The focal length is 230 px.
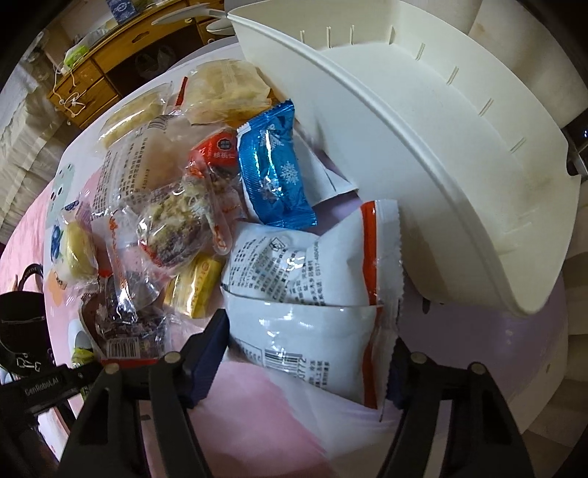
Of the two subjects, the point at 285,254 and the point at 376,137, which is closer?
the point at 376,137

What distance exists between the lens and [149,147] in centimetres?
12.9

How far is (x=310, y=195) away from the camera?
133mm

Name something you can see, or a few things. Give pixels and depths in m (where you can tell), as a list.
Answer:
- white bin (441, 121)
- wooden desk (96, 81)
- blue snowflake packet (272, 172): 0.114 m

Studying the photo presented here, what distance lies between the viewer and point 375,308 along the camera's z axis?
2.96 inches

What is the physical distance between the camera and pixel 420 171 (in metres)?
0.064

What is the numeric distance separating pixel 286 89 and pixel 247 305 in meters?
0.145

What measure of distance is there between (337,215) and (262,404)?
0.136m

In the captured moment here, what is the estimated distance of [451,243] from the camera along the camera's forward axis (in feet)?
0.221

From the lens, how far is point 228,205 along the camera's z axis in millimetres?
133

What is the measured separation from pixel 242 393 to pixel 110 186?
0.580 feet

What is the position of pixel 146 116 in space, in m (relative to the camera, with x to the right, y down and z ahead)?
(-0.158, -0.146, 0.167)

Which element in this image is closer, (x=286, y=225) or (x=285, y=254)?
(x=285, y=254)

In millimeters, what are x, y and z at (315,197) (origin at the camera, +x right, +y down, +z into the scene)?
(13, -34, 134)

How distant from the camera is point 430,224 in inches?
2.97

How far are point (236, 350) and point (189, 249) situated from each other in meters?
0.063

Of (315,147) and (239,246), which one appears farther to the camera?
(315,147)

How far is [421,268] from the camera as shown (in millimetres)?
103
